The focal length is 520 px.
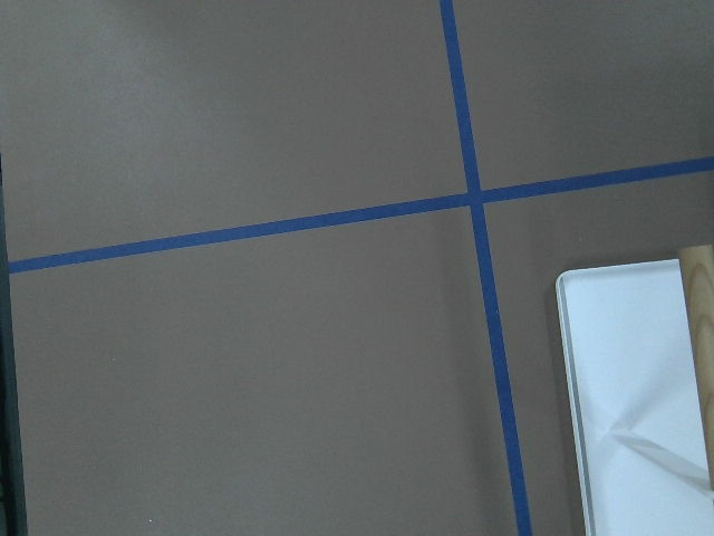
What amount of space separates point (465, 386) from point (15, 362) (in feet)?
1.234

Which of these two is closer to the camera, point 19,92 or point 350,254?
point 350,254

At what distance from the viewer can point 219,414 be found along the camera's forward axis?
0.415m

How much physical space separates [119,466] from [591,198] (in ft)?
1.406

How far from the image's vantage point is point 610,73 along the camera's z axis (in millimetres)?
396

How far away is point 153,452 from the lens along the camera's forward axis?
0.419 meters

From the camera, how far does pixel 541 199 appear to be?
396mm

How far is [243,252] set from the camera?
1.384 feet

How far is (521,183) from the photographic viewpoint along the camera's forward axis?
39.9 cm

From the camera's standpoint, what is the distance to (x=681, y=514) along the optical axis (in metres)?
0.366

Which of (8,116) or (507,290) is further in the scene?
(8,116)

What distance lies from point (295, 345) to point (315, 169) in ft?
0.468

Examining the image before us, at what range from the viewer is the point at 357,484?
397 millimetres

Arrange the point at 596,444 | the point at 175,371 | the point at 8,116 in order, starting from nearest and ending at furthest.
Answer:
1. the point at 596,444
2. the point at 175,371
3. the point at 8,116

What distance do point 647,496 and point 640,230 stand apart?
19.2 cm

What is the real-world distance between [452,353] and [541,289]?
0.082 metres

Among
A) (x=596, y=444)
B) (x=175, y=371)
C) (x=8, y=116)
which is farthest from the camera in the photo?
(x=8, y=116)

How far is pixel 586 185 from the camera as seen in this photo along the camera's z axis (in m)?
0.393

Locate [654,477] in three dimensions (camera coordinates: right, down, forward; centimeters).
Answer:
(21.2, 14.8, 37.0)

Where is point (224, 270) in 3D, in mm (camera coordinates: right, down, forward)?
(-108, 0, 423)

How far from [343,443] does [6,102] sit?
0.419 m

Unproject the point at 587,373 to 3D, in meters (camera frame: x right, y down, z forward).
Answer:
(0.169, 0.075, 0.381)

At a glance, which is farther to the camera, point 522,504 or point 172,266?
point 172,266
